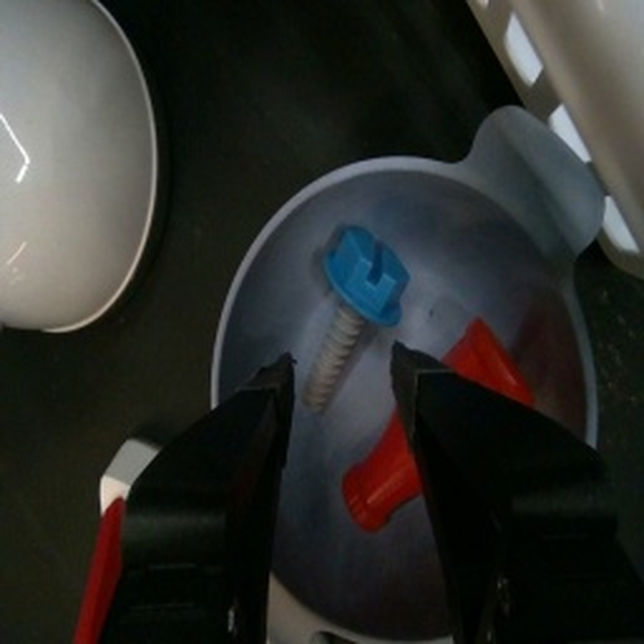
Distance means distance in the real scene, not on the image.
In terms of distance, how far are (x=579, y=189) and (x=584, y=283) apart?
5.6 centimetres

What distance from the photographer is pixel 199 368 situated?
0.626 ft

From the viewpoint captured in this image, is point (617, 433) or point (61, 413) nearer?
point (617, 433)

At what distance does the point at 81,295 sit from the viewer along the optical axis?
0.171 meters

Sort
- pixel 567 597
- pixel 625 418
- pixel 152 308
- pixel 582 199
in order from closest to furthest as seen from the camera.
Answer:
1. pixel 567 597
2. pixel 582 199
3. pixel 625 418
4. pixel 152 308

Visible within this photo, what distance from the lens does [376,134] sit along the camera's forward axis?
0.551 ft

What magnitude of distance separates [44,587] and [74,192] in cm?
17.3

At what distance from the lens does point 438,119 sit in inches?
6.38

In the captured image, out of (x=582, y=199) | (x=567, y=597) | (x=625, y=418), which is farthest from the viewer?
(x=625, y=418)

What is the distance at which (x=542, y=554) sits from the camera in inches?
2.74

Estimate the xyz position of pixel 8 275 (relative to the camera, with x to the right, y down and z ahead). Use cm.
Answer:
(-12.1, -1.3, 15.0)

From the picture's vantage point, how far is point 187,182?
0.188 meters

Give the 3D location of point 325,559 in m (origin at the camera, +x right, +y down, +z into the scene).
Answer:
(0.001, 0.070, 0.154)

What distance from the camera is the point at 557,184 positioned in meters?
0.111

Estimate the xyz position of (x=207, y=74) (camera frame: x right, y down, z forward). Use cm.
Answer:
(-5.4, -8.6, 18.3)

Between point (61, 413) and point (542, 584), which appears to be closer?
point (542, 584)

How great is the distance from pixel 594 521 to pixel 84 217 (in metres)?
0.177

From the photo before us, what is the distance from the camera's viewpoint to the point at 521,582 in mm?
68

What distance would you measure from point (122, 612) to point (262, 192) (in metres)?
0.140

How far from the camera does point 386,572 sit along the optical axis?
0.153m

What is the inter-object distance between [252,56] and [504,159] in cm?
11.9

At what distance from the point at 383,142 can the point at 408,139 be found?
10 millimetres

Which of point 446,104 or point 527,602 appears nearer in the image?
point 527,602
